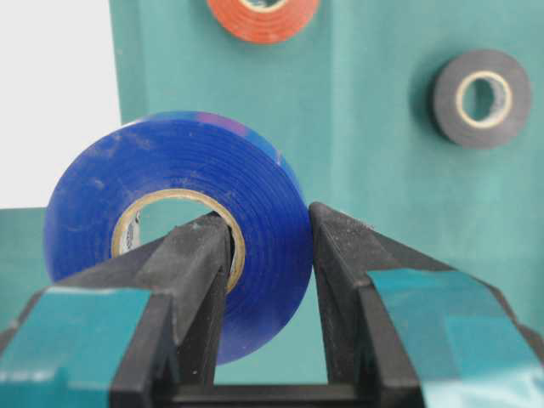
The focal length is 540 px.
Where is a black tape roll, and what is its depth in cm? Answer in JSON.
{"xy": [490, 65], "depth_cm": 36.0}
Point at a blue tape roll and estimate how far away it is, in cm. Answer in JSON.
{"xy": [201, 152], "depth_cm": 14.0}
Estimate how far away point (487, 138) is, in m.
0.369
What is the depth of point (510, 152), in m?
0.388
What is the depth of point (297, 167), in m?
0.385
